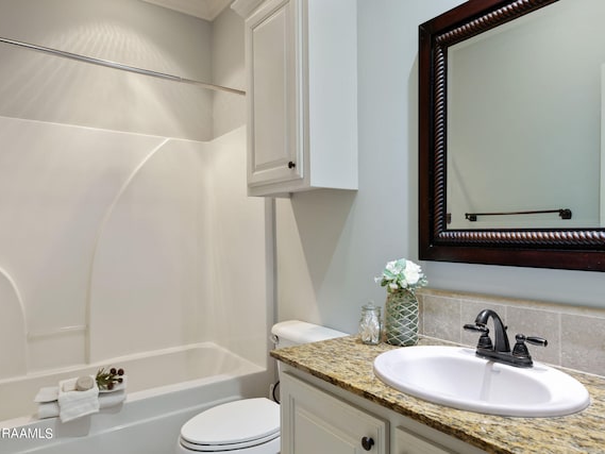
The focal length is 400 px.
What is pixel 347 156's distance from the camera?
1.72 metres

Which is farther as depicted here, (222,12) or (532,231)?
(222,12)

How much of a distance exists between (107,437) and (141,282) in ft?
3.71

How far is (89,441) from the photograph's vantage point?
5.90 ft

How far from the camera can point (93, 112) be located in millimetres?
2711

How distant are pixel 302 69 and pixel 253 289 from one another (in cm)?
137

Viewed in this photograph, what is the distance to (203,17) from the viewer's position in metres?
3.13

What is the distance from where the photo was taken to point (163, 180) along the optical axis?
288 centimetres

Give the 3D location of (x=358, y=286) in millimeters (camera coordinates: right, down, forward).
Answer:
(247, 261, 1758)

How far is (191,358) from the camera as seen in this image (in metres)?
2.88

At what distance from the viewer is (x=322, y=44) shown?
166 centimetres

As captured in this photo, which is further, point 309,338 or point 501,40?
point 309,338

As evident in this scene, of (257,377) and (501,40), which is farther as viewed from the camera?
(257,377)

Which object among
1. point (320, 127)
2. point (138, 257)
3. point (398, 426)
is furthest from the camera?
point (138, 257)

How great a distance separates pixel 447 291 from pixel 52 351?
2.39m

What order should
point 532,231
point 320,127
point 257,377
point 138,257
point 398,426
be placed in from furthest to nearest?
1. point 138,257
2. point 257,377
3. point 320,127
4. point 532,231
5. point 398,426

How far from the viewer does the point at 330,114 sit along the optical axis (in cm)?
168

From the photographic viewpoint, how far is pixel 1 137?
2.35m

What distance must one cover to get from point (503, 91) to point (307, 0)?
0.86m

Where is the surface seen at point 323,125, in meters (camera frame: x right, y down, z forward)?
(0.09, -0.42, 1.66)

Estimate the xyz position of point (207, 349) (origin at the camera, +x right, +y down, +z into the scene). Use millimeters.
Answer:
(-684, 883, 2884)

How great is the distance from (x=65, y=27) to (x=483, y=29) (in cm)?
260

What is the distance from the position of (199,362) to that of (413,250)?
199cm
